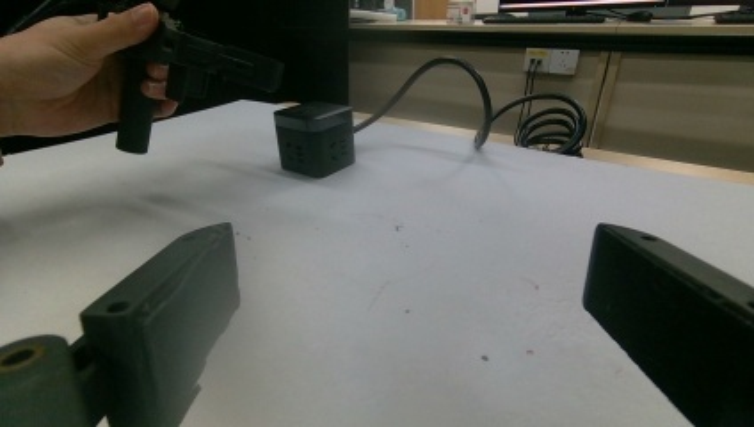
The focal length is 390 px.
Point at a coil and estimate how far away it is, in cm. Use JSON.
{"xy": [552, 121], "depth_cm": 46.3}
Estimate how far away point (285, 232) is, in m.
0.28
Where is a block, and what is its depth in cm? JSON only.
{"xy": [313, 137], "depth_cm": 34.9}
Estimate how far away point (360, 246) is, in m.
0.26
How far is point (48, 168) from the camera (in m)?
0.41
